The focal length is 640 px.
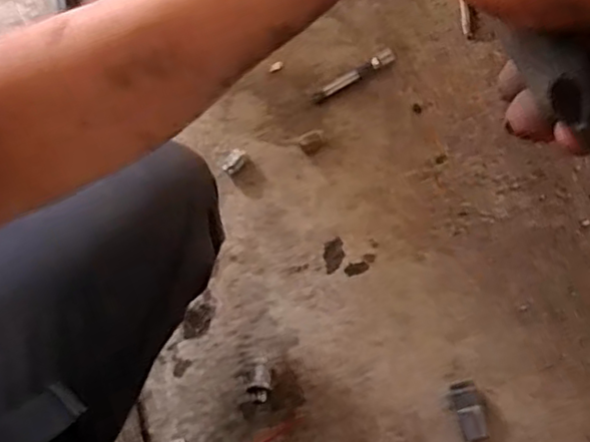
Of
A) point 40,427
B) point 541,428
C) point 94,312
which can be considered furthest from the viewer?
point 541,428

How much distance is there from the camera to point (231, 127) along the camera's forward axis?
2.892ft

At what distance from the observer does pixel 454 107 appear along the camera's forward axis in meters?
0.836

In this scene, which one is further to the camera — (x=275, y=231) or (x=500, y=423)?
(x=275, y=231)

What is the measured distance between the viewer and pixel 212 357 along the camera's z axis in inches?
32.00

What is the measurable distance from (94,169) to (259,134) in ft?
1.705

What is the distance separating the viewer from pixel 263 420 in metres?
0.782

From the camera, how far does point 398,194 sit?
2.671 feet

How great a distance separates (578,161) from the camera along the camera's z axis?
2.596 ft

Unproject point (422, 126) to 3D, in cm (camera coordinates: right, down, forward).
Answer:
(17.4, -12.8, 84.0)

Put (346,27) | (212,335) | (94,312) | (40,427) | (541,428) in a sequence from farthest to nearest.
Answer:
(346,27)
(212,335)
(541,428)
(94,312)
(40,427)

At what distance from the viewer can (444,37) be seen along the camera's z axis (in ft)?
2.820

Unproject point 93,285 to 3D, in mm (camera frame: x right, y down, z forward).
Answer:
(-167, 50, 574)

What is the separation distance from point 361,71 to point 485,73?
17.2cm

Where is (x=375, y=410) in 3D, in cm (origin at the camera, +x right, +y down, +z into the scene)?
(9.6, 21.3, 76.6)

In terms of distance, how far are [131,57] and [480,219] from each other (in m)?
0.576

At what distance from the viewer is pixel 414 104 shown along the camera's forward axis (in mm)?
850

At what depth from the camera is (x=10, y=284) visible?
0.556 metres

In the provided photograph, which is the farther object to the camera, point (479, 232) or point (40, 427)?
point (479, 232)

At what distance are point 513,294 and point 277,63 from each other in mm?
441

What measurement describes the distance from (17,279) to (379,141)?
0.465 meters

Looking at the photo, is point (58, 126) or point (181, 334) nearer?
point (58, 126)

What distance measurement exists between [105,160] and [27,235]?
0.823 feet
